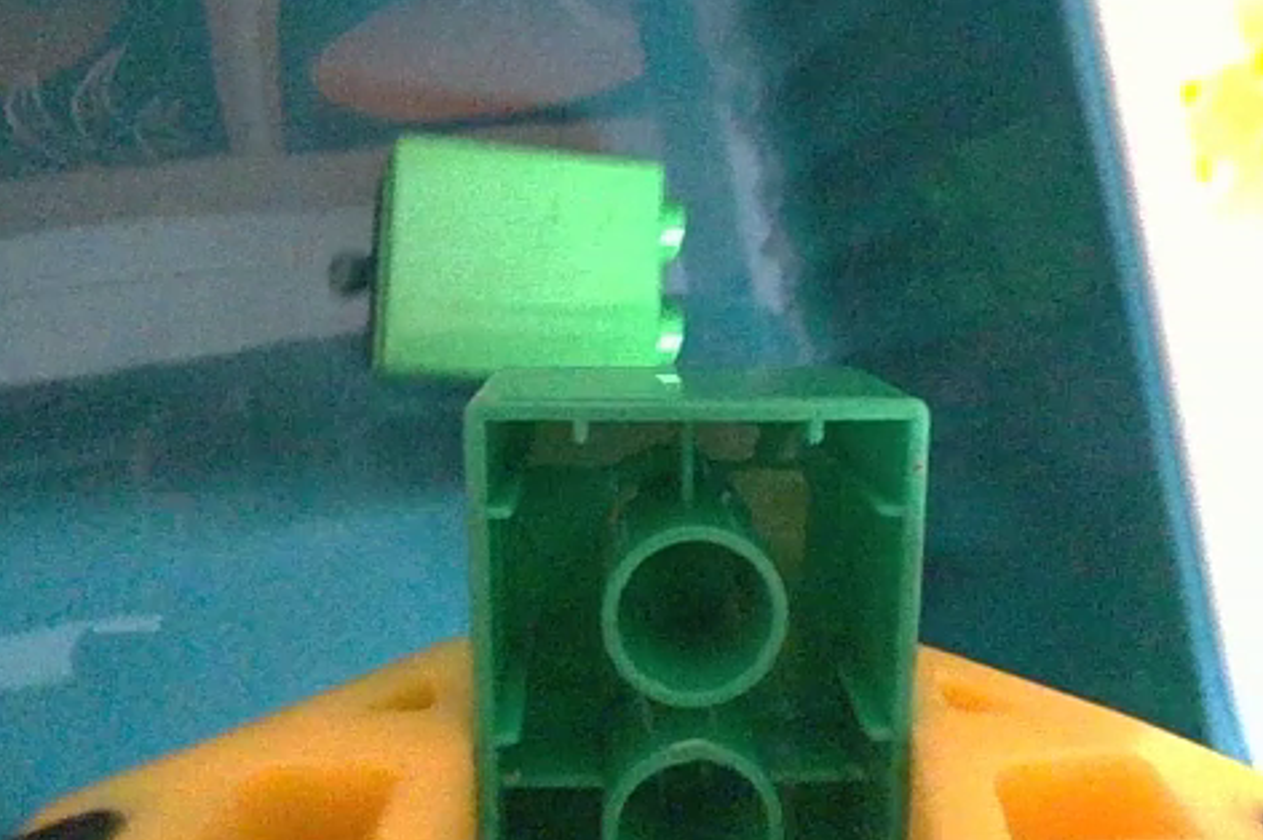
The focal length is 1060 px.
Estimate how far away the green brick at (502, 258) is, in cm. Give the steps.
Actual size ≈ 4.0 cm
Opposite edges: (379, 253), (662, 266)
Size in pixels = sqrt((662 - 379)^2 + (266 - 253)^2) = 283 px
Depth = focal length * actual size / size in pixels = 1060 * 4.0 / 283 = 15.0 cm
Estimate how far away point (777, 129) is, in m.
0.172
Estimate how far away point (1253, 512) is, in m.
0.204
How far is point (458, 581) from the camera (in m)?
0.152
